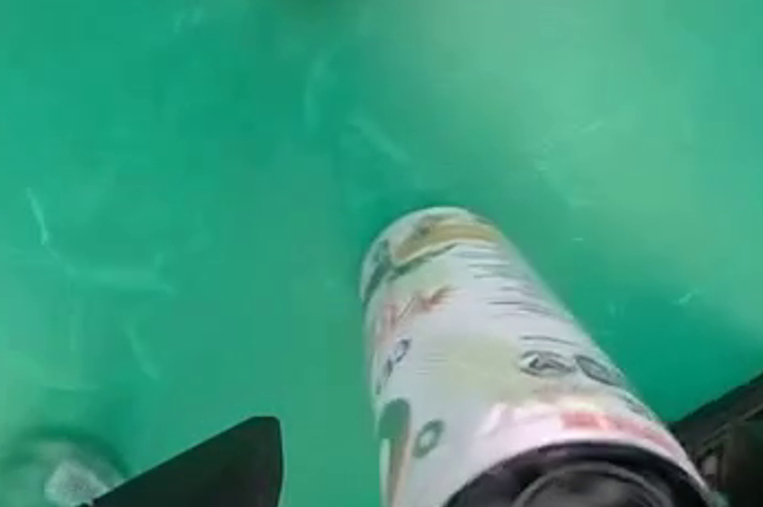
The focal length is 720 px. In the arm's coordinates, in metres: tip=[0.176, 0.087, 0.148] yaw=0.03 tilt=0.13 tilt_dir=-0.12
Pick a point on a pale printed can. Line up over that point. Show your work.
Pale printed can: at (497, 446)
Where the gripper would land: (498, 418)
Gap right in the image ≈ -0.002 m
Gap up in the image ≈ -0.001 m
Image right, in the arm's axes = (cos(yaw), sin(yaw)) = (cos(0.03), sin(0.03)) = (1.000, 0.030)
Image up, in the arm's axes = (-sin(yaw), cos(yaw)) = (-0.030, 1.000)
Move = gap right × image right + gap up × image up = -0.002 × (1.000, 0.030) + (-0.001) × (-0.030, 1.000) = (-0.002, -0.001) m
New position = tip + move = (0.176, 0.087) + (-0.002, -0.001) = (0.174, 0.086) m
Distance to move = √((-0.002)² + (-0.001)²) = 0.002 m
Already lined up (within 0.02 m)? 0.002 < 0.02, so yes
